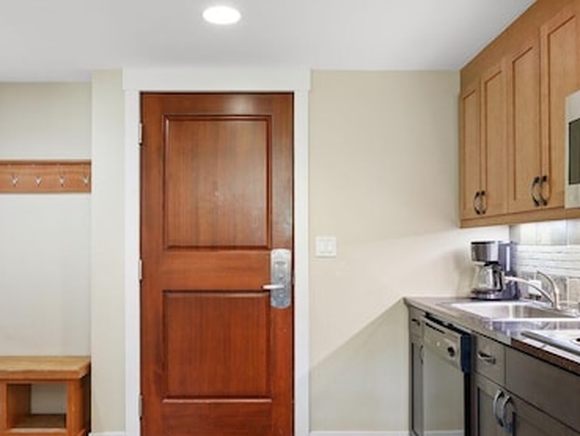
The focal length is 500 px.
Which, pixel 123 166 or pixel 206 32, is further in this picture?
pixel 123 166

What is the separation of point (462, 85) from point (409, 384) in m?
1.83

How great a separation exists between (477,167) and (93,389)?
102 inches

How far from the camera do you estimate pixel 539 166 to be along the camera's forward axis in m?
2.19

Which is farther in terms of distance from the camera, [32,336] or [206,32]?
[32,336]

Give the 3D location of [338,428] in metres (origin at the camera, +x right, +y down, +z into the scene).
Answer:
(0.30, 1.29, 3.02)

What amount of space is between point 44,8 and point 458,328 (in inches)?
91.8

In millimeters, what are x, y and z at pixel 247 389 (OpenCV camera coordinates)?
(-259, 1040, 2986)

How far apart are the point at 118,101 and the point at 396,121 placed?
5.57ft

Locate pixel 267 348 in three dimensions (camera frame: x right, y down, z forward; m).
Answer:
(-0.14, 0.80, 3.02)

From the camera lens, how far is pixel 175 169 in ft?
10.0

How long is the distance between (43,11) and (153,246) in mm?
1343

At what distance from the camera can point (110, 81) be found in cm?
307

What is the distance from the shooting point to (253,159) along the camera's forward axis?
10.1ft

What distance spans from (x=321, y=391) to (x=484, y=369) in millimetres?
1302

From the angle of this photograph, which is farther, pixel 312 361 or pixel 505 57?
pixel 312 361

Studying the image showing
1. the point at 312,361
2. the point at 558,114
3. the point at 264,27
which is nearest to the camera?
the point at 558,114

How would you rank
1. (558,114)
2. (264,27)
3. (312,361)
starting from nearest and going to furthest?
(558,114), (264,27), (312,361)

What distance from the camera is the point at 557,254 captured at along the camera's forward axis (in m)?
2.63

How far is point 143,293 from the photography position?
3.00 m

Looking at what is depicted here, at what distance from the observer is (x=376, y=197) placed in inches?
123

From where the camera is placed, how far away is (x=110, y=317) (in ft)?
9.77

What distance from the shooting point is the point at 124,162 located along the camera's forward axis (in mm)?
3021
